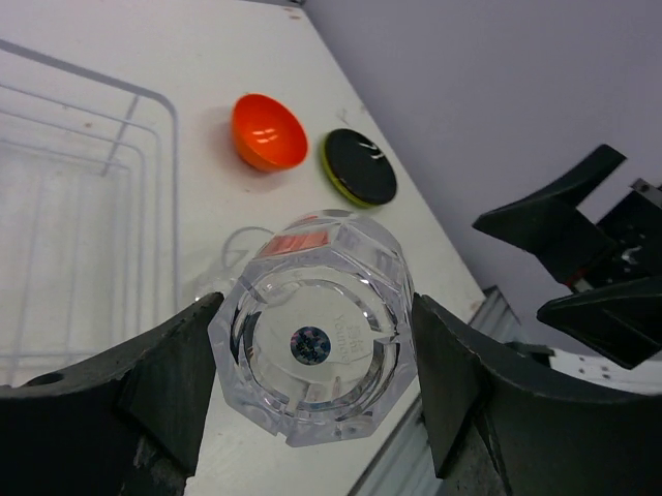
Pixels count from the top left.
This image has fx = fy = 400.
Of point (272, 391) and point (78, 279), the one nearer the lens is point (272, 391).
From the look of it, point (353, 100) is 78.9 cm from the camera.
A string stretched from point (234, 371) to point (272, 391) would measure 1.4 cm.
Comparing how far point (279, 306) and point (457, 438) are from the camera, the nearer is point (457, 438).
